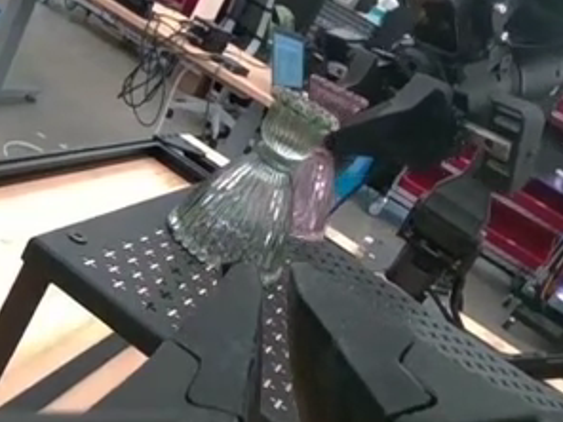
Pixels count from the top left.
Kindly provide the distance between the surface at (417, 274) and the surface at (61, 257). Answer in centimetres.
56.0cm

Which is farther out, the surface at (96, 82) or the surface at (61, 257)?
the surface at (96, 82)

how far away is the surface at (409, 289) from the surface at (96, 82)
Answer in centimetres.
371.6cm

The surface at (409, 289) is further than the surface at (421, 373) by how much (centimetres)?
68.4cm

In this picture, how far from the camera is the surface at (316, 333) (centimetres)?
8.6cm

Depth reading at the surface at (417, 274) (centimetres)?
74.7cm

What's the z-distance of the surface at (61, 400) from the camera (centimetres)?
36.9cm

How far is it from the surface at (421, 373) over to the surface at (61, 400) (centimetres)?
35.0cm

